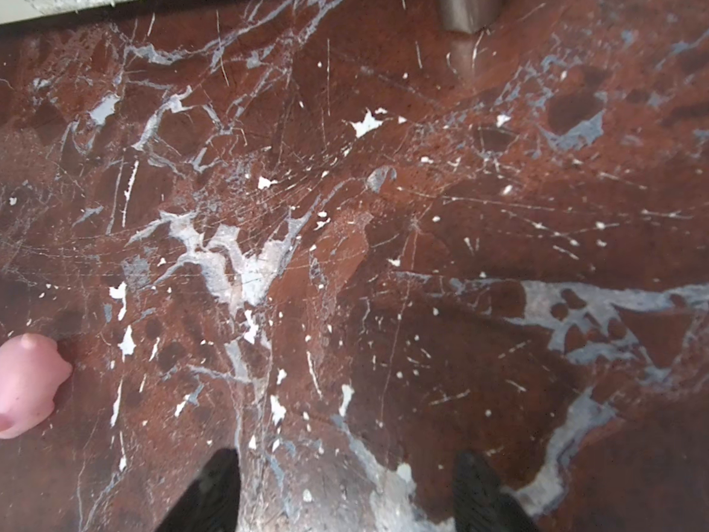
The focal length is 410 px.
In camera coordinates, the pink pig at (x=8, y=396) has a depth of 7 inches.
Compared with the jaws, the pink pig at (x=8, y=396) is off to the left.
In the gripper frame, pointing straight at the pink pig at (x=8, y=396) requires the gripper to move down.
